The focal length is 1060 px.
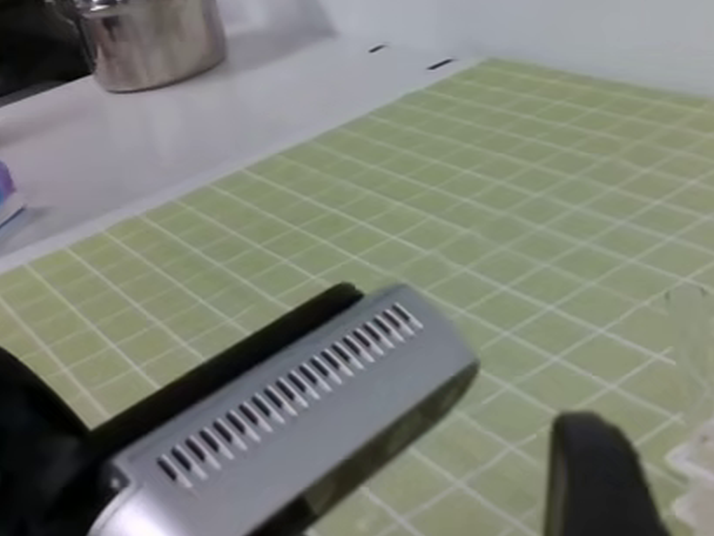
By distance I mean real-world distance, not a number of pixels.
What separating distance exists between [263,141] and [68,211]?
217 mm

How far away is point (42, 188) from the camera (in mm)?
1140

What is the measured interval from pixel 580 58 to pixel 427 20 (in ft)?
0.85

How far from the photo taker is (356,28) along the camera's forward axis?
1441 millimetres

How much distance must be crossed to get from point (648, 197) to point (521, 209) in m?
0.10

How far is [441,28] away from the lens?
1.28 metres

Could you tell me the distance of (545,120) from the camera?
39.74 inches

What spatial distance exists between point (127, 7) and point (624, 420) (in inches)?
39.17

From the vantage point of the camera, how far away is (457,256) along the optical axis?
80.2 centimetres

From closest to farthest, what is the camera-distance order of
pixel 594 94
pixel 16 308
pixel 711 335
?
pixel 711 335 < pixel 16 308 < pixel 594 94

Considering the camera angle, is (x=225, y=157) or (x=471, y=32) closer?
(x=225, y=157)

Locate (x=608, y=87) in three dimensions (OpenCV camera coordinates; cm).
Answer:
(24.9, -17.8, 105.2)

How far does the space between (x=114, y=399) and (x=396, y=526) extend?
0.25 meters

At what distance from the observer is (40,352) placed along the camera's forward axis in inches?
31.29

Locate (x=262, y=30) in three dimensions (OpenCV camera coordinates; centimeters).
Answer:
(-14.1, -35.2, 156.9)

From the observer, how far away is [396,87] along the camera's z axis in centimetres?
120.3

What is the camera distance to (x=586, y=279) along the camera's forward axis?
28.90 inches

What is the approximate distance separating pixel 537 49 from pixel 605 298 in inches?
20.19

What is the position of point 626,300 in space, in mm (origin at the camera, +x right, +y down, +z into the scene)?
(177, 21, 700)

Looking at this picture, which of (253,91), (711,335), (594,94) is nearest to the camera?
(711,335)

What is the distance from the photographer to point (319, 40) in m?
1.45

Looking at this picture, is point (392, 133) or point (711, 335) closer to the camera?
point (711, 335)

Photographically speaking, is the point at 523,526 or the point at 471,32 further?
the point at 471,32
